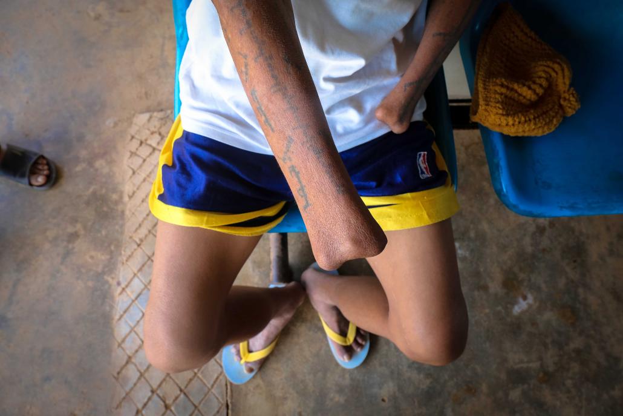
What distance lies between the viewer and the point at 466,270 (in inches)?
52.7

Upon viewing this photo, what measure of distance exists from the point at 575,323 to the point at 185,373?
118 cm

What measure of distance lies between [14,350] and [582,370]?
68.4 inches

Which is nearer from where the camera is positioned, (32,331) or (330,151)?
(330,151)

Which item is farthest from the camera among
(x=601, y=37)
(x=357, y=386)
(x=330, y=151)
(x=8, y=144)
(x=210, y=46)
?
(x=8, y=144)

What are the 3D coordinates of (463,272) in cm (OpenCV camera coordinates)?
(48, 21, 134)

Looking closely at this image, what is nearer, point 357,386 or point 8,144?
point 357,386

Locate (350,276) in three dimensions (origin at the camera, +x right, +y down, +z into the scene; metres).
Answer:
(0.11, 0.19, 1.17)

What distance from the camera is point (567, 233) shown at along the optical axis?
1.35 m

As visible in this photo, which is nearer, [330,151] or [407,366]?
[330,151]

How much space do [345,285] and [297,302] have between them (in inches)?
7.0

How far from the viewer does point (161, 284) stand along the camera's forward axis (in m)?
0.79

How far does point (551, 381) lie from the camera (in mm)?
1230

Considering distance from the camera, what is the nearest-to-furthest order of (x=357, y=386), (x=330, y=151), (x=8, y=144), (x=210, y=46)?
(x=330, y=151)
(x=210, y=46)
(x=357, y=386)
(x=8, y=144)

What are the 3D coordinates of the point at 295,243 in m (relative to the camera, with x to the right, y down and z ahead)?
(-0.05, 0.12, 1.39)

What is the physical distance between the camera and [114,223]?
1.43 metres

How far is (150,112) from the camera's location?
1.54m

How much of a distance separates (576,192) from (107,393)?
135 centimetres

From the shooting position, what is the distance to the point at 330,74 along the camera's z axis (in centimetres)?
69

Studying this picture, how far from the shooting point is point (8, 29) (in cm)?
170

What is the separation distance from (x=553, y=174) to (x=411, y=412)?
79 cm

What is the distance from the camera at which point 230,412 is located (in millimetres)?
1225

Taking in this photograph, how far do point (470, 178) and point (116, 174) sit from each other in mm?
1226
